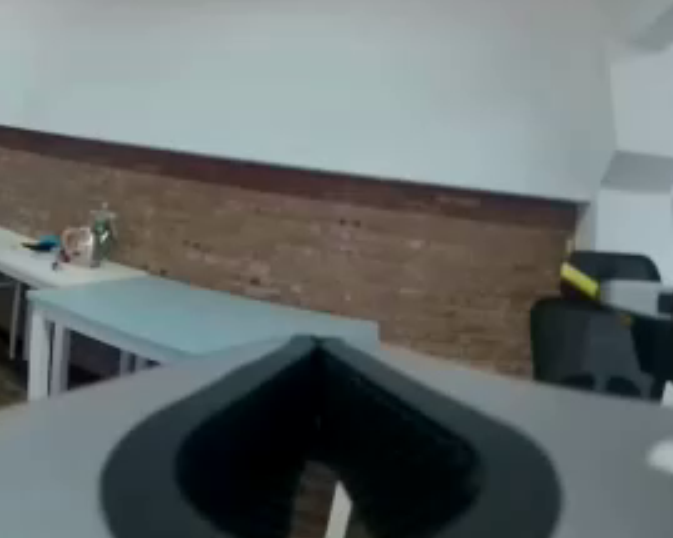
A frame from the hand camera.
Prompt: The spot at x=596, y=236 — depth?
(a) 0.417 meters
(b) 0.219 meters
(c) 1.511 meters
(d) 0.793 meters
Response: (c) 1.511 meters

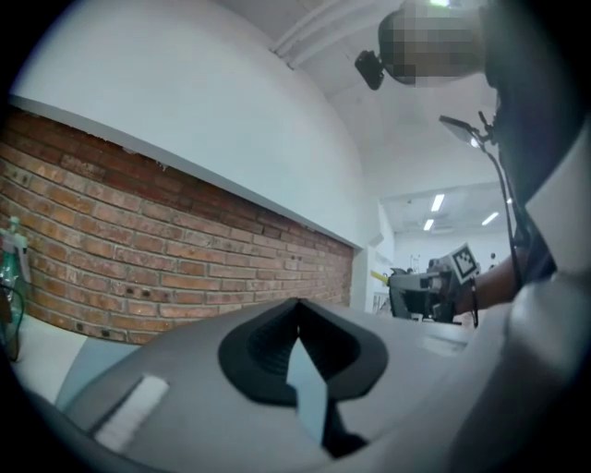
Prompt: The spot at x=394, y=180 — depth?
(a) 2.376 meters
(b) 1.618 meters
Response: (b) 1.618 meters

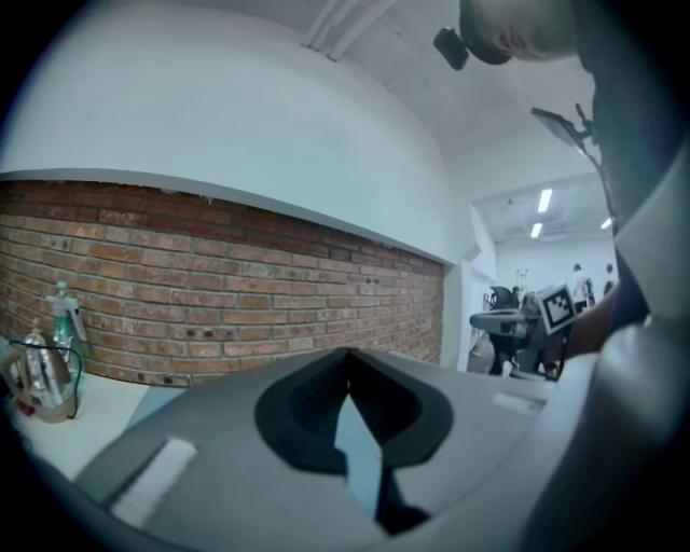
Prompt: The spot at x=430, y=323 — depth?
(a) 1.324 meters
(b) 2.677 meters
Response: (a) 1.324 meters

